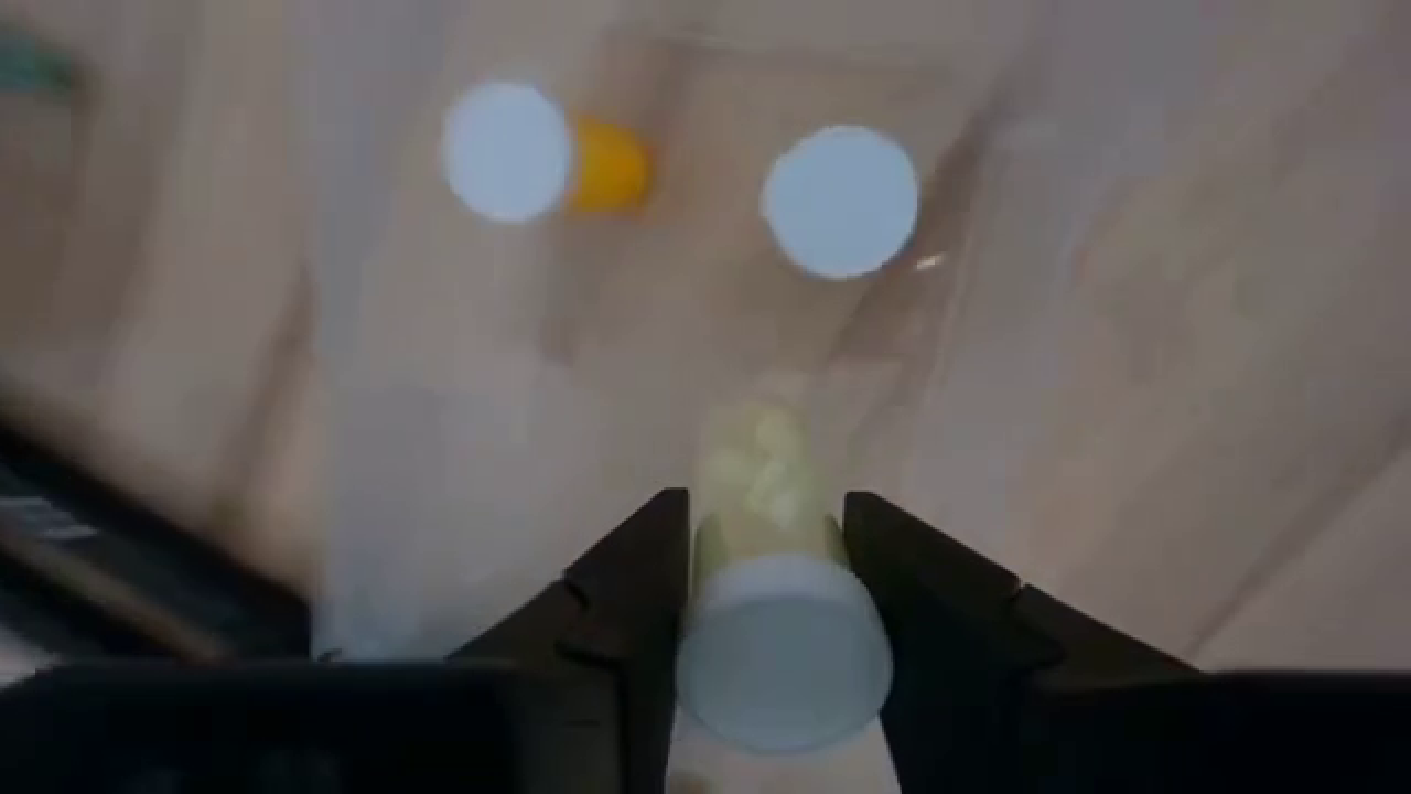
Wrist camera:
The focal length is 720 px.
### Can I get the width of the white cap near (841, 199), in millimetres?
Approximately 27 mm.

